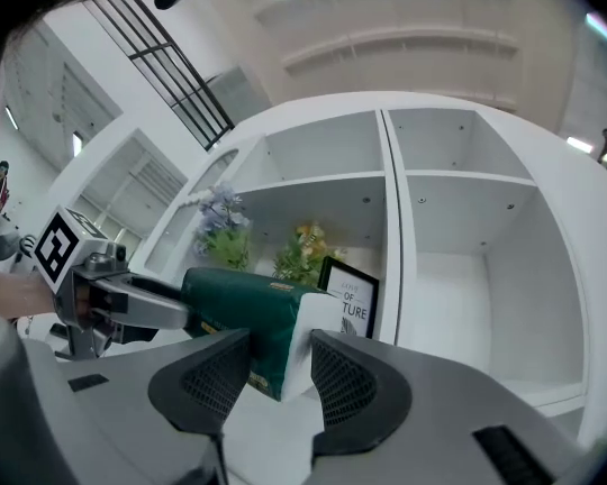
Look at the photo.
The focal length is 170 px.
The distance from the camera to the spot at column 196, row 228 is 36.1 cm.
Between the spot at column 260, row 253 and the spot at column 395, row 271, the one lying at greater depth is the spot at column 260, row 253.
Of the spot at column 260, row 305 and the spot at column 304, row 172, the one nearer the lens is the spot at column 260, row 305.
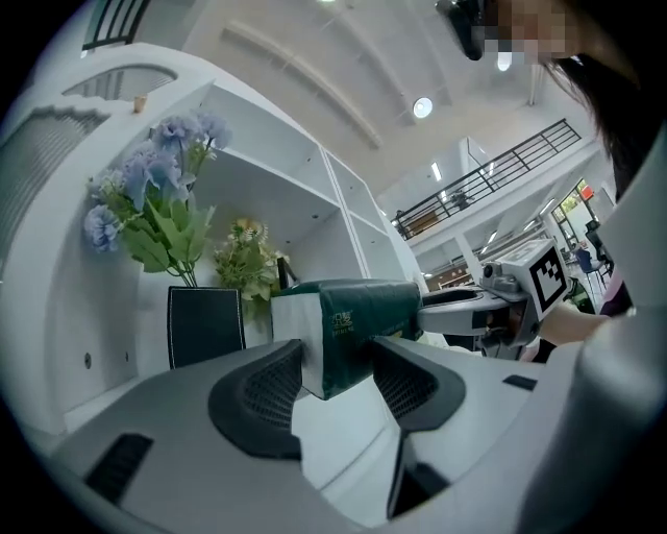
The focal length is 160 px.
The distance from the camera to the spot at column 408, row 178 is 503.7 cm.
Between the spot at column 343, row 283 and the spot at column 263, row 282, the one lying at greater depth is the spot at column 263, row 282.
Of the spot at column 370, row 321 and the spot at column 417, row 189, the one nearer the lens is the spot at column 370, row 321.
